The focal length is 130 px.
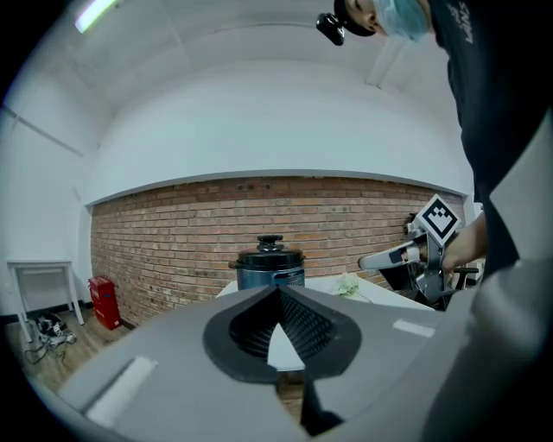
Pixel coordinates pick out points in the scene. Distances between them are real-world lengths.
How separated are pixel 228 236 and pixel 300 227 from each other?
1.554 ft

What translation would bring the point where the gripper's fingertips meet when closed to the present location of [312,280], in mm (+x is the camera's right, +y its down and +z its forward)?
(218, 322, 650)

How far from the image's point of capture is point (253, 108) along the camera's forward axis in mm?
801

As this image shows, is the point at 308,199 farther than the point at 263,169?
Yes

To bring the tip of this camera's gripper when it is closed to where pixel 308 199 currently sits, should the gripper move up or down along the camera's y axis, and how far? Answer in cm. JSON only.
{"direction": "up", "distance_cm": 19.9}

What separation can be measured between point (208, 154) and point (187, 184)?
32.3cm

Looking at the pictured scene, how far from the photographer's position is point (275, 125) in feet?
2.553

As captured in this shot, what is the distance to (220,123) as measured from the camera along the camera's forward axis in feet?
2.554

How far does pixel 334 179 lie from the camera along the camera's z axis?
2.901 feet

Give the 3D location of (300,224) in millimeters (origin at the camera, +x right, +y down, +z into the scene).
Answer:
(156, 23, 838)

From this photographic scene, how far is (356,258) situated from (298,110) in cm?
116.3

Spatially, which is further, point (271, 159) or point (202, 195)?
point (202, 195)

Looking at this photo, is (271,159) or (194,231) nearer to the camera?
(271,159)

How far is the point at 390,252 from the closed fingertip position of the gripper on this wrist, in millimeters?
181

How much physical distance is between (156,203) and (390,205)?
6.363 ft

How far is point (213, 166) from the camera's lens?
0.736 metres

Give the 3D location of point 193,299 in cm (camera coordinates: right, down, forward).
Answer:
(-59.8, 56.2, 76.2)

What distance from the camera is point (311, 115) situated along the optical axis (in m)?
0.800

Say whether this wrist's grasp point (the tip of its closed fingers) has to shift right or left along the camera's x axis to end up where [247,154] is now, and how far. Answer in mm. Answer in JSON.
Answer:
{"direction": "left", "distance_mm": 185}

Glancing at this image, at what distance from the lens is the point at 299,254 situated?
429mm

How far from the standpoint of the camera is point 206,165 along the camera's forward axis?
0.737m

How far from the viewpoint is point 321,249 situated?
814 mm

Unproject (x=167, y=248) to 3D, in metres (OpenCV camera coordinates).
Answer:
(-0.829, 0.205, 0.812)

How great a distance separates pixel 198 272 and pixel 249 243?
0.425m

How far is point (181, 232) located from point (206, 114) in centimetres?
95.5
